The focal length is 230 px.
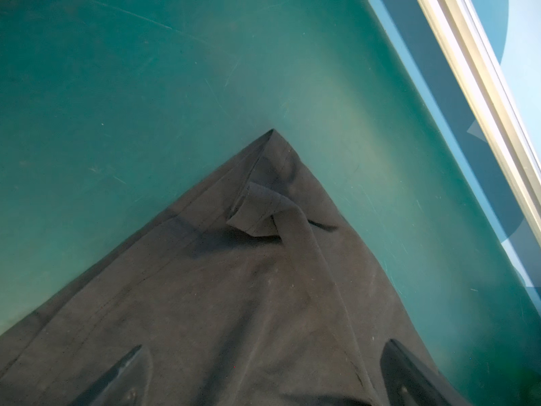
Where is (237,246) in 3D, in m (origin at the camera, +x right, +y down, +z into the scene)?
(-0.029, 0.036, 0.197)

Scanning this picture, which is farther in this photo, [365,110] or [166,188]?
[365,110]

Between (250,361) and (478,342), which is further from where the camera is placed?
(478,342)

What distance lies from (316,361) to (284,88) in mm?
260

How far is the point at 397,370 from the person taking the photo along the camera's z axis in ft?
0.260

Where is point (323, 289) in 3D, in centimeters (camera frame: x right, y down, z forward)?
(5.0, 7.8, 21.6)

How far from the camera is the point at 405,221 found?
31.3cm

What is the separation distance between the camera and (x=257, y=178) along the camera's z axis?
214mm

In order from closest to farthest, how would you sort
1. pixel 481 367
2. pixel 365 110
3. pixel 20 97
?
pixel 20 97 → pixel 365 110 → pixel 481 367

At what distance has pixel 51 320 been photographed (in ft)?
0.447

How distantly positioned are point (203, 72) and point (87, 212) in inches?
5.62

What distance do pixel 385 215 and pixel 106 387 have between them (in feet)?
0.996

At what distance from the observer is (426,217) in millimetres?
337

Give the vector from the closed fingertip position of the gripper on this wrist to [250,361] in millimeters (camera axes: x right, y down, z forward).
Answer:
(-14, 72, 96)

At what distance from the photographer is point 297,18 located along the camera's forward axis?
268 mm

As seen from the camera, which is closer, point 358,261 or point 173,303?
point 173,303

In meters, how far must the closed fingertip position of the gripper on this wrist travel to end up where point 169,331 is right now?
0.109

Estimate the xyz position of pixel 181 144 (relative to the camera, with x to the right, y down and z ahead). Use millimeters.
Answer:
(-74, -45, 188)

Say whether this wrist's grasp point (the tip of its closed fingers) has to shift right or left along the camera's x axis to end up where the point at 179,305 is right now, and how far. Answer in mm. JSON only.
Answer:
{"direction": "left", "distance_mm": 67}

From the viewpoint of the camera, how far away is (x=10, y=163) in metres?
0.139

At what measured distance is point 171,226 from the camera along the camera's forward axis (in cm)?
17.6

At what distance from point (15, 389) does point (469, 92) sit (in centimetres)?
49.8

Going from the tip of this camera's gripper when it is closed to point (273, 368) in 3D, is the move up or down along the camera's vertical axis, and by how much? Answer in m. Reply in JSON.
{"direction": "down", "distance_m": 0.083}

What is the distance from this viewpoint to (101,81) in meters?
0.168

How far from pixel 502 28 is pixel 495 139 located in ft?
0.396

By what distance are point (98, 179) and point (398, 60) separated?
1.352 ft

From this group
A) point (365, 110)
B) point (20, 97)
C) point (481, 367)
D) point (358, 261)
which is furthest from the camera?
point (481, 367)
